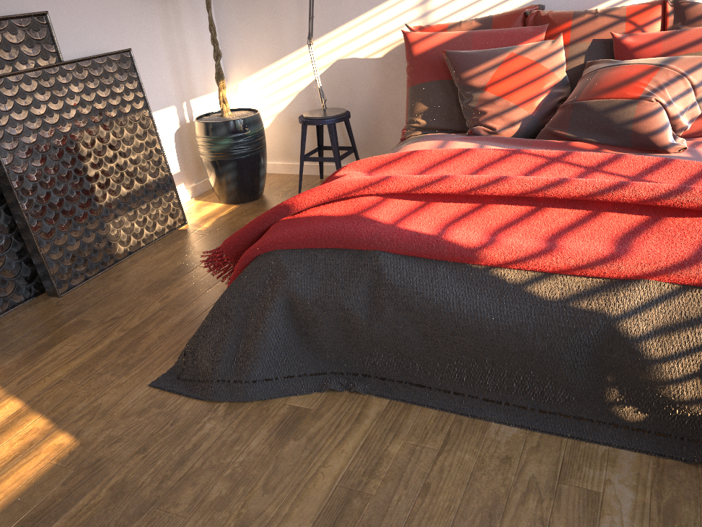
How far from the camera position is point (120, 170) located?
11.4 ft

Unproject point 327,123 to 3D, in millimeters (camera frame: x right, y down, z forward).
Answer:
(-143, -863, 4000)

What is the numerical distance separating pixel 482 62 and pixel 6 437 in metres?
2.59

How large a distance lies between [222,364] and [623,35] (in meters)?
2.48

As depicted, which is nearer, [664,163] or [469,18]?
[664,163]

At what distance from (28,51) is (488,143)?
2204mm

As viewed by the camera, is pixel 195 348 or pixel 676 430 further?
pixel 195 348

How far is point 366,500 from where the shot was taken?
170 cm

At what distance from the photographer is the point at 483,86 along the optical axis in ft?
10.2

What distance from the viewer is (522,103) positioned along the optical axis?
3.04 m

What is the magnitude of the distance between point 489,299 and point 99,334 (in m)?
1.70

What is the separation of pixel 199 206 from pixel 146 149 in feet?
2.13

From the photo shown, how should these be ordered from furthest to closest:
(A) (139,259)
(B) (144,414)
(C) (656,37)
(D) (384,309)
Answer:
(A) (139,259)
(C) (656,37)
(B) (144,414)
(D) (384,309)

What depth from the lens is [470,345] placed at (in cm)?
192

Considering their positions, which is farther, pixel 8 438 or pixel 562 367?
pixel 8 438

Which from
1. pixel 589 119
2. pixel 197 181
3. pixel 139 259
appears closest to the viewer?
pixel 589 119

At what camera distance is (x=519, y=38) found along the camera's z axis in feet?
11.0

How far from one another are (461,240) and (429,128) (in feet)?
4.90

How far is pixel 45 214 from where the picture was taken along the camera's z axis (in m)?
3.06

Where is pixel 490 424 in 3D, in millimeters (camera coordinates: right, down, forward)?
(431, 496, 1951)

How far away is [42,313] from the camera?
116 inches

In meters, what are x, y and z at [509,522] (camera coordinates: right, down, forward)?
(0.40, 0.66, 1.59)

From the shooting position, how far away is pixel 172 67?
414 cm
